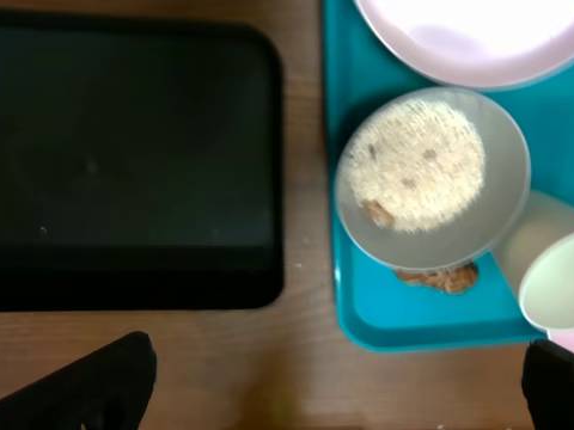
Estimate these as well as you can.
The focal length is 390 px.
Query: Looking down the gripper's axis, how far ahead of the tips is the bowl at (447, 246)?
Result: Approximately 16.7 centimetres.
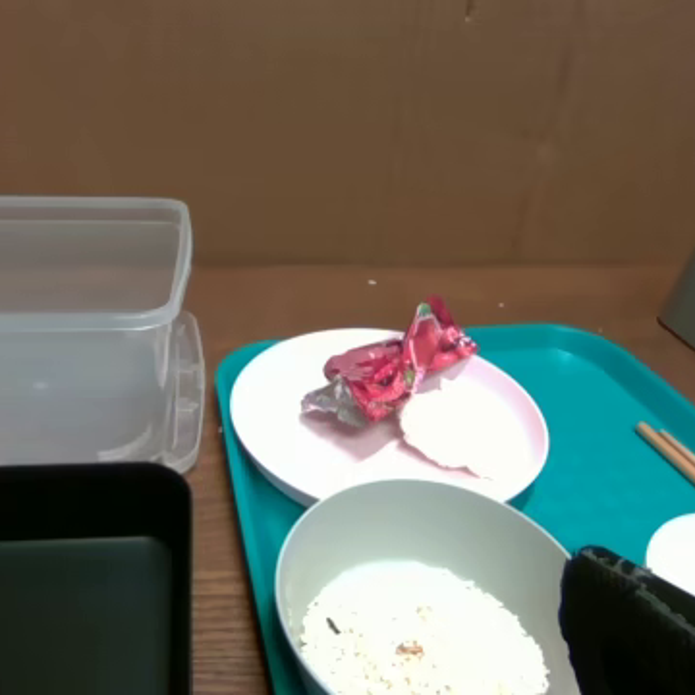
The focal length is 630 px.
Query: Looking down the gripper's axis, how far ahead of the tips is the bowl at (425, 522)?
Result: Approximately 15.3 centimetres.
